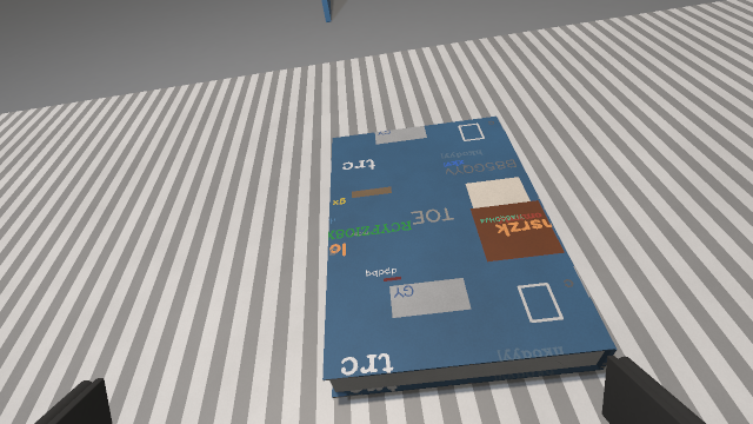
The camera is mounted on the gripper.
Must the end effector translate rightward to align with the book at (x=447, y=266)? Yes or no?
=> Yes.
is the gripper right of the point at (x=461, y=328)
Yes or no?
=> No.
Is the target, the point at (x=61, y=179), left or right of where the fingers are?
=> Left.
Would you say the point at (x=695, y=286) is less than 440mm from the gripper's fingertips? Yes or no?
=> Yes.
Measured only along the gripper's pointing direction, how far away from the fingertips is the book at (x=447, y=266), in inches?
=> Around 4.2in.
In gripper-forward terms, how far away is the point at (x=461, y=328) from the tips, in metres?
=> Around 0.080m.
